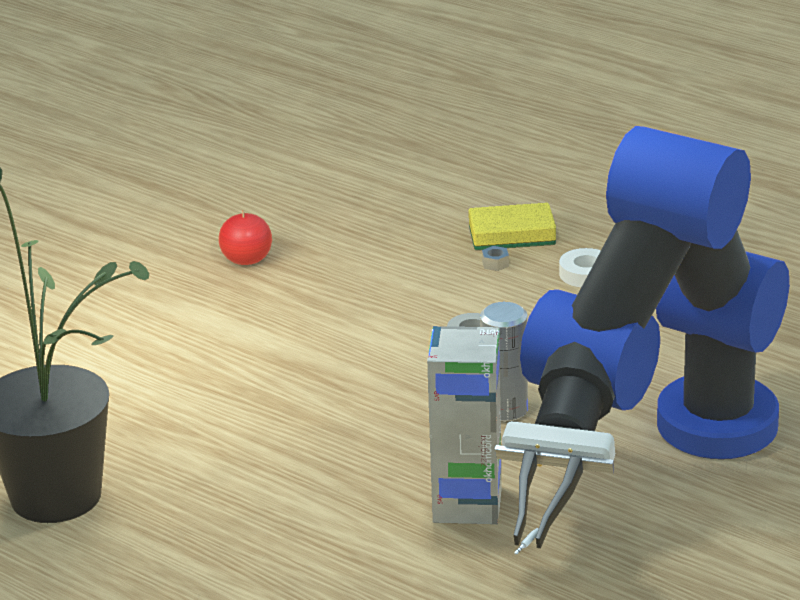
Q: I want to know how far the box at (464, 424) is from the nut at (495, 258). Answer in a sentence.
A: Measured point to point, the box at (464, 424) and the nut at (495, 258) are 0.56m apart.
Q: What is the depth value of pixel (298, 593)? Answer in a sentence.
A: The distance from the camera to pixel (298, 593) is 2.42m.
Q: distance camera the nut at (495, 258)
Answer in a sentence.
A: The distance from the camera to the nut at (495, 258) is 2.97m.
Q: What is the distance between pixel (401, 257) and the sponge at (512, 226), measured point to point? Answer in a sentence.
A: Pixel (401, 257) and the sponge at (512, 226) sit about 0.15m from each other.
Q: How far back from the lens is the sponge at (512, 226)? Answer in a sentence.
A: Looking through the camera, the sponge at (512, 226) is about 3.02m away.
